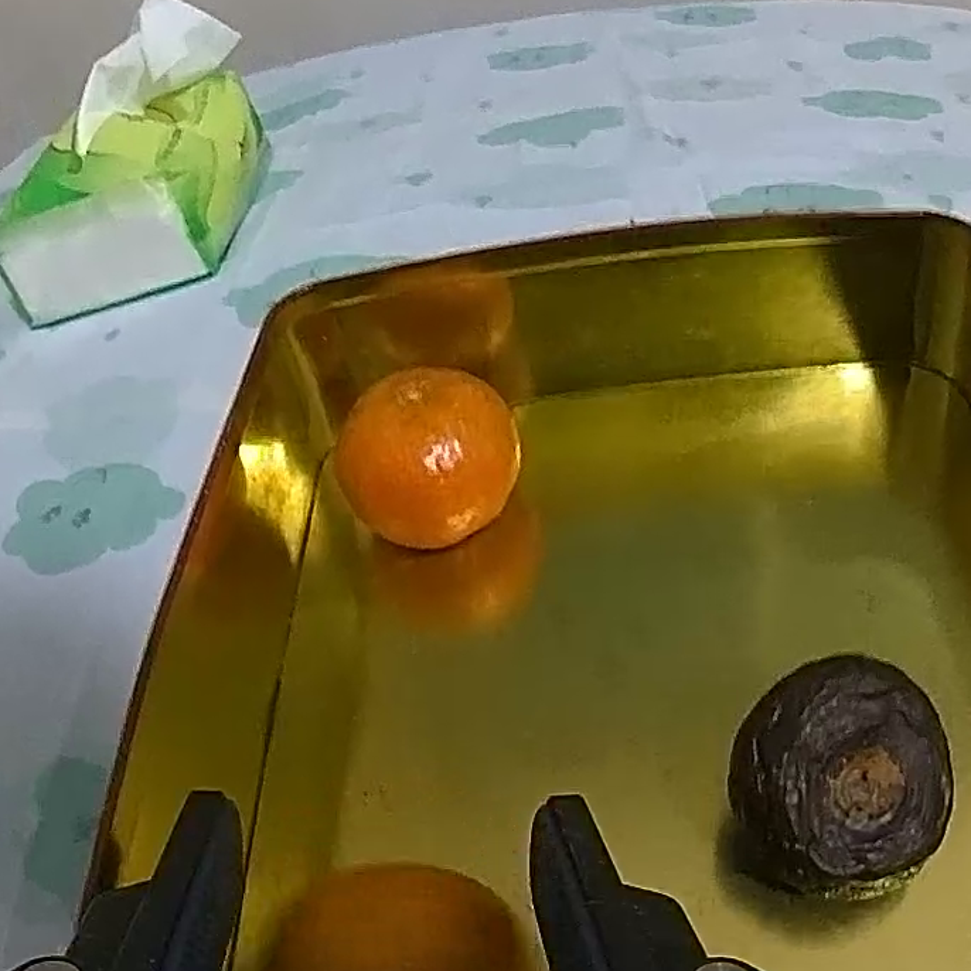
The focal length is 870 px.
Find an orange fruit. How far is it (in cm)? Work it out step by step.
Pixel: (428, 445)
Edges: (352, 506), (504, 405)
Apparent size = √((504 − 352)² + (506 − 405)²) = 182 px
True size ≈ 4.1 cm
Distance = focal length × true size / apparent size = 870 × 4.1 / 182 = 19.6 cm
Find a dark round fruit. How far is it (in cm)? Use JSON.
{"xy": [844, 752], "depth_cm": 11.9}
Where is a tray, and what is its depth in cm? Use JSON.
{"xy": [797, 439], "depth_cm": 19.2}
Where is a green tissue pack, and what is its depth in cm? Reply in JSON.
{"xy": [136, 196], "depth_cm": 30.9}
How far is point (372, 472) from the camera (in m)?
0.188
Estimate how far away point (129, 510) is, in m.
0.248
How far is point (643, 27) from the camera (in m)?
0.437
